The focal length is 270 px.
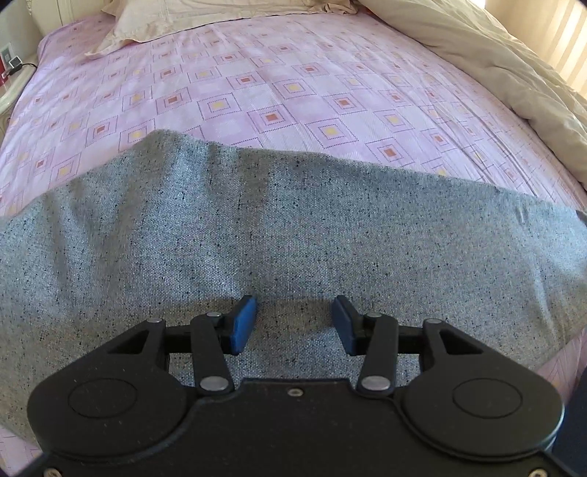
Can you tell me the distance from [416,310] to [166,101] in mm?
302

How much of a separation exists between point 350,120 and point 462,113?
208mm

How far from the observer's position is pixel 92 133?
21.5cm

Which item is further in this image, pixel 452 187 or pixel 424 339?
pixel 452 187

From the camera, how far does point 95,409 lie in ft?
0.139

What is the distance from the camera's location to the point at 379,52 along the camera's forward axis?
0.380 meters

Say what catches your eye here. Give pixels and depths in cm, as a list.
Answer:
- cream pillow (191, 22): 39.5 cm
- bed (293, 84): 27.5 cm
- pants (275, 228): 17.7 cm

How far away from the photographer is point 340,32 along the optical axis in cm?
41.5

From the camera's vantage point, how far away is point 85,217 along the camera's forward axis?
6.17 inches

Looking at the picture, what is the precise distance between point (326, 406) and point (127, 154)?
21.7cm

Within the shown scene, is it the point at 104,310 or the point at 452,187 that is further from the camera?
the point at 452,187

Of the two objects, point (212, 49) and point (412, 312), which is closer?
point (412, 312)

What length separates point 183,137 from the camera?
0.183m

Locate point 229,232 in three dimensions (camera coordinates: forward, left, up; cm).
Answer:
(17.1, 4.2, 0.5)

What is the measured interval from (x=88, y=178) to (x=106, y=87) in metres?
0.211

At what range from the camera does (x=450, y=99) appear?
32.9cm

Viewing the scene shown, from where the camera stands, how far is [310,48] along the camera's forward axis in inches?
13.57

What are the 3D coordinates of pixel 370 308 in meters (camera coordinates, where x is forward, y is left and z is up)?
(0.158, -0.045, -0.040)
